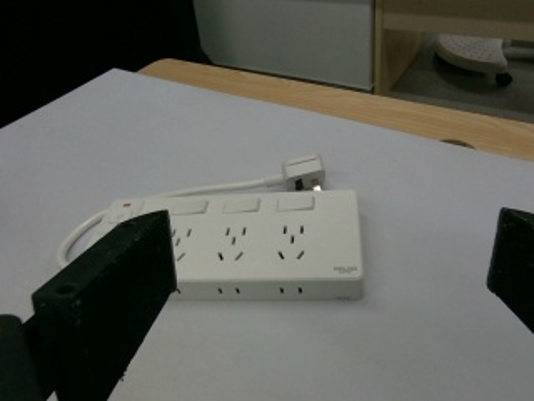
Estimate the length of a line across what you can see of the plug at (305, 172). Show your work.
Physical size ≈ 3.4 cm
Endpoints: (284, 172), (324, 172)
Size in the image = 324 - 284 = 40 px
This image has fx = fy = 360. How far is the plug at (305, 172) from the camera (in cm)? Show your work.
Depth = focal length · physical size / size in the image = 360 · 3.4 / 40 = 30.6 cm
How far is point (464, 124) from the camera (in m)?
0.42
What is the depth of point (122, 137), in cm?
44.4
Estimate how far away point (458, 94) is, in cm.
157.9
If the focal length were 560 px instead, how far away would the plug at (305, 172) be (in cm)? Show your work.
Depth = focal length · physical size / size in the image = 560 · 3.4 / 40 = 47.6 cm
